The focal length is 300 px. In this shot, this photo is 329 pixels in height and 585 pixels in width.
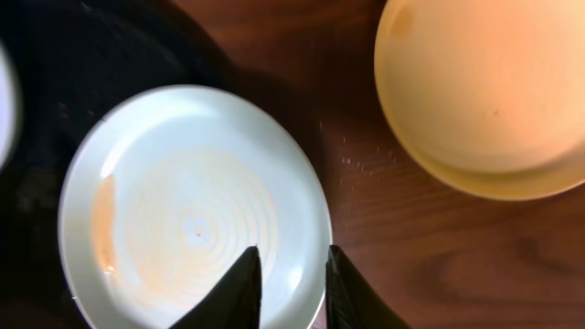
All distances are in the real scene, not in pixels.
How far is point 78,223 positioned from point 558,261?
0.350 metres

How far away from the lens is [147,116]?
20.7 centimetres

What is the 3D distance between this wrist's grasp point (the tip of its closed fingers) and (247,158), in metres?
0.126

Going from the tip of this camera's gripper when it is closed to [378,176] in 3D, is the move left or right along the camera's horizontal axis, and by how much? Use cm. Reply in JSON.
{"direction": "right", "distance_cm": 6.6}

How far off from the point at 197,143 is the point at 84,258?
11.8 cm

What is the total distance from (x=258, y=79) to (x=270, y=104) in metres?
0.020

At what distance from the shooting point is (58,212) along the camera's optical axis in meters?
0.222

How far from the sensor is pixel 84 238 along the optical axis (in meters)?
0.213

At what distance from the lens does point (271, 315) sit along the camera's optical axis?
8.35 inches

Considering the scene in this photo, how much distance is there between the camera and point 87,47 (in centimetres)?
22.0

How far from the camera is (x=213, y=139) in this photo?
0.696 ft

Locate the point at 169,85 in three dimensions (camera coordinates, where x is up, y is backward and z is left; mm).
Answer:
(58, -219, 89)

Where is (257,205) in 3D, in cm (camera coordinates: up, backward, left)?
(-3.0, -21.3, 2.3)

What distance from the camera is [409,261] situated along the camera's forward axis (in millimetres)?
218

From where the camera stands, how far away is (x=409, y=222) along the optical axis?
0.218 meters

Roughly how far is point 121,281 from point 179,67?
163 mm

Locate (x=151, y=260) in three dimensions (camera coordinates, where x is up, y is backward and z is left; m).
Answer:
(-0.071, -0.216, 0.101)

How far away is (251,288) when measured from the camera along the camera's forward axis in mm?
75

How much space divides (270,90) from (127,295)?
18.3 centimetres

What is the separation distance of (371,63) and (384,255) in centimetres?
14.2

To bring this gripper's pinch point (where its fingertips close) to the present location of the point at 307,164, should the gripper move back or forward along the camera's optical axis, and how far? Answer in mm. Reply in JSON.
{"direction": "forward", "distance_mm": 116}

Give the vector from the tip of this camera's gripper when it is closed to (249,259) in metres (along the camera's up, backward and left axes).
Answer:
(0.009, 0.014, 0.011)
